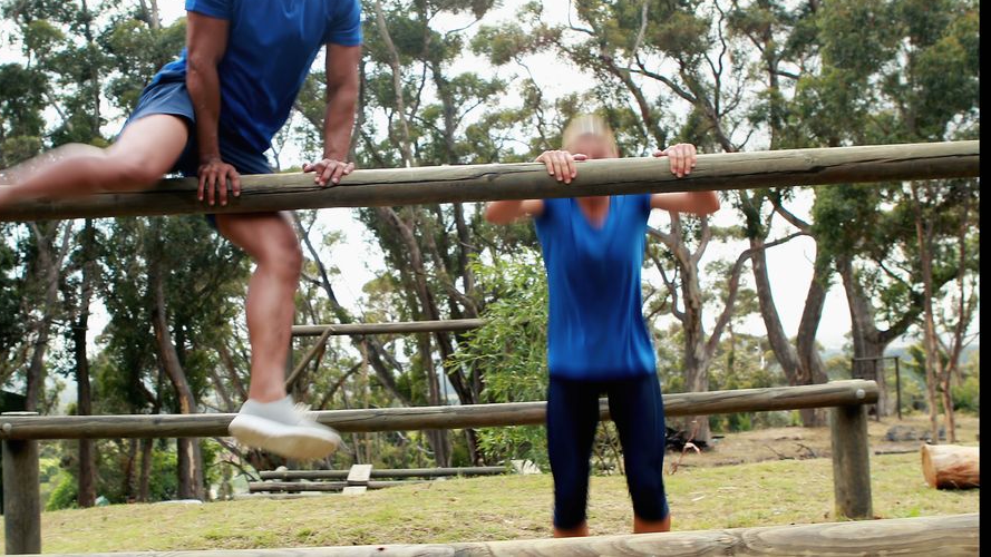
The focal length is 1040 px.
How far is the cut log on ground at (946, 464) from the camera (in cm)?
621.5
